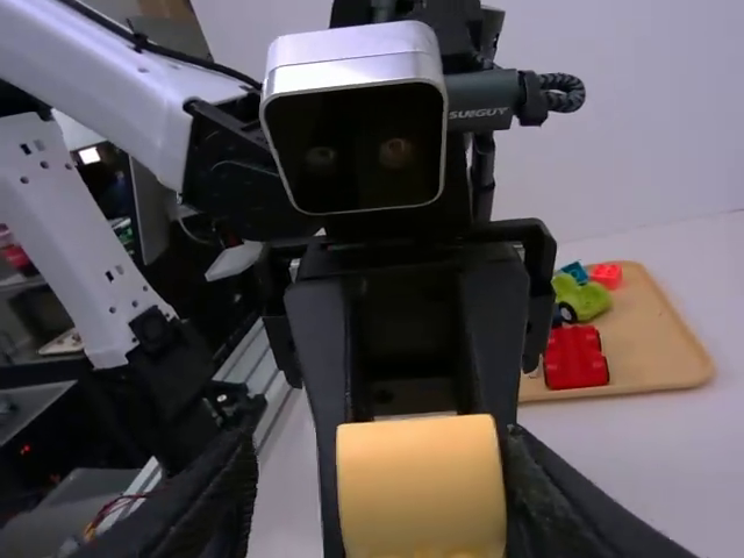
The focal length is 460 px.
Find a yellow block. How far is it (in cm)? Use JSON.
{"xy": [420, 479], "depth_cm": 8.5}
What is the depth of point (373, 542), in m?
0.09
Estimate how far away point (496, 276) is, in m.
0.13
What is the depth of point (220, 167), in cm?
22.1
